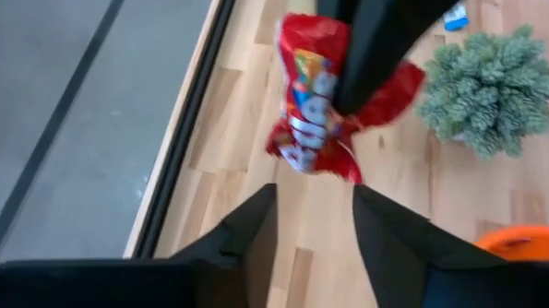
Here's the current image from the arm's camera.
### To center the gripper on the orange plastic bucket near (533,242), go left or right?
right

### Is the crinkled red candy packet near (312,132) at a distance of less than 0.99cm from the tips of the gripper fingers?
no

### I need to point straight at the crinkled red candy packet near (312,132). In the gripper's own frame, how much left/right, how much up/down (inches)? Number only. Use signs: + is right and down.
[-0.1, -0.9]

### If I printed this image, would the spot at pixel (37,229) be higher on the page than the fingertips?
no

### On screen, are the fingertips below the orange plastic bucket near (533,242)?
no

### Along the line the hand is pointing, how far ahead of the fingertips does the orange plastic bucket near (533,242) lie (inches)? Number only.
5.1

